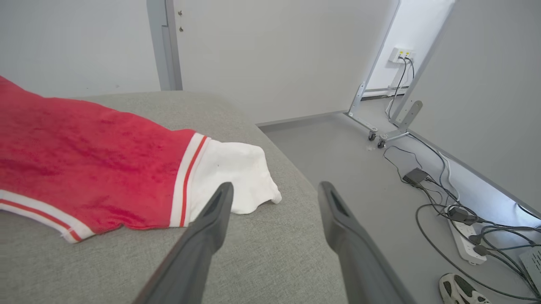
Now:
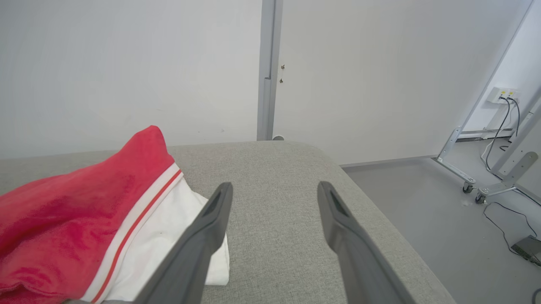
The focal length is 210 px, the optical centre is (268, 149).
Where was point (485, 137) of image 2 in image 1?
[389, 95]
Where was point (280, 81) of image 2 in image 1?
[180, 29]
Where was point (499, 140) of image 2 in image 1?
[400, 97]
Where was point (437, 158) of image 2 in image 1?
[348, 113]
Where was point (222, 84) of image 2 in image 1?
[106, 30]
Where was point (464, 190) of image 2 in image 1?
[369, 138]
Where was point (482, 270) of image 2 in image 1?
[378, 197]
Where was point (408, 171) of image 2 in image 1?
[325, 126]
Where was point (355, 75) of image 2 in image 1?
[262, 27]
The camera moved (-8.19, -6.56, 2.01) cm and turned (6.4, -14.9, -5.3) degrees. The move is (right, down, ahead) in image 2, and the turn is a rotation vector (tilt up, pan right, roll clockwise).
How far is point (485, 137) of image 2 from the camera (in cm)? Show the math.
Match in image 1: (389, 95)
Lens distortion: too large to triangulate
Depth ≈ 124.0 cm
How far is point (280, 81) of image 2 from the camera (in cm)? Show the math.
Match in image 1: (180, 29)
Lens distortion: small
With the camera's turn undone = (180, 29) rotated by (-6.4, 14.9, 5.3) degrees = (251, 60)
Shift in x = 251 − 280 = -29 px
Pixels from centre = 251 − 268 = -17 px
Depth = (focal length × move right − pixels from centre × move ahead) ÷ shift = (210 × (-8.19) − (-17) × 2.01) ÷ (-29) = (-1719.9 − (-34.17)) ÷ (-29) = -1685.73 ÷ (-29) = 58.1 cm
